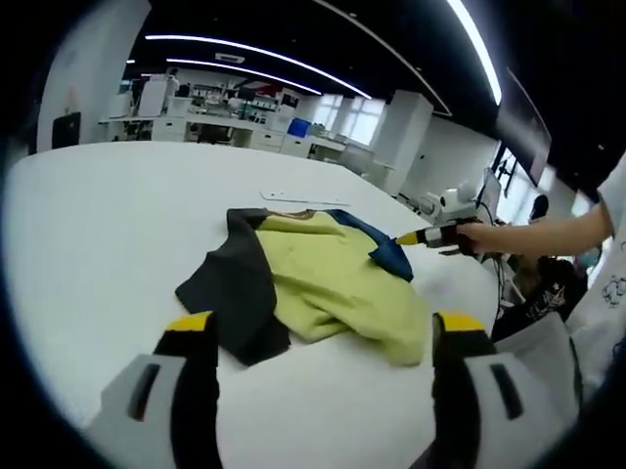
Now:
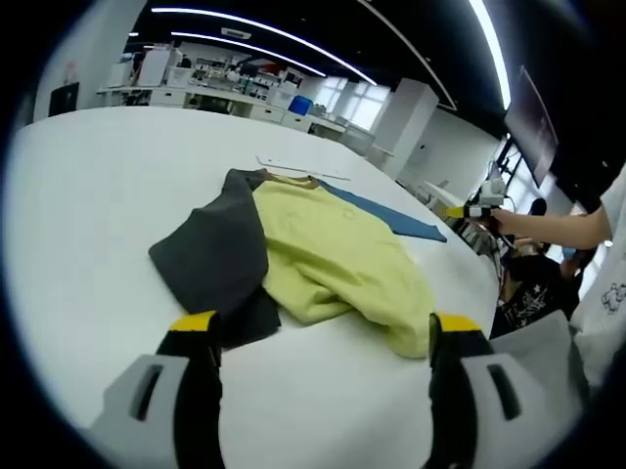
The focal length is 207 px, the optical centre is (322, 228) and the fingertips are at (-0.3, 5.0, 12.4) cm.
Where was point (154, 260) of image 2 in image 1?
[181, 299]
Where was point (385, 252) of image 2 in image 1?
[379, 274]
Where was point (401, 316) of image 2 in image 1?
[393, 331]
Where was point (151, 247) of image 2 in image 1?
[176, 288]
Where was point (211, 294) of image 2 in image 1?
[232, 323]
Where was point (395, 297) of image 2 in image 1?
[387, 315]
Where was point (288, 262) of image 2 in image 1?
[292, 292]
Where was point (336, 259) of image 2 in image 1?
[333, 286]
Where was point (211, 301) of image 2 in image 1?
[233, 329]
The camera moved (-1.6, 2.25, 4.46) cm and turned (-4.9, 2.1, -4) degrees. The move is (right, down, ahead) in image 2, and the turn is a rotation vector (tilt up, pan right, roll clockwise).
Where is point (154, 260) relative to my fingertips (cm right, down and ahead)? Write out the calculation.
Same point in image 1: (181, 299)
Lens distortion: too large to triangulate
Depth by eye ≈ 14.7 cm
Right of the camera ≈ -16.1 cm
Down from the camera ≈ 3.0 cm
Offset = (right, down, depth) − fingertips = (-16.1, 3.0, 14.7) − (-0.3, 5.0, 12.4) = (-15.8, -2.0, 2.3) cm
If I closed now, would that point be between the fingertips? no
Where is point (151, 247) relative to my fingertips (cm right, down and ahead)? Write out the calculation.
Same point in image 1: (176, 288)
Lens distortion: too large to triangulate
Depth by eye ≈ 15.5 cm
Right of the camera ≈ -17.3 cm
Down from the camera ≈ 1.9 cm
Offset = (right, down, depth) − fingertips = (-17.3, 1.9, 15.5) − (-0.3, 5.0, 12.4) = (-17.0, -3.1, 3.1) cm
If I closed now, would that point be between the fingertips? no
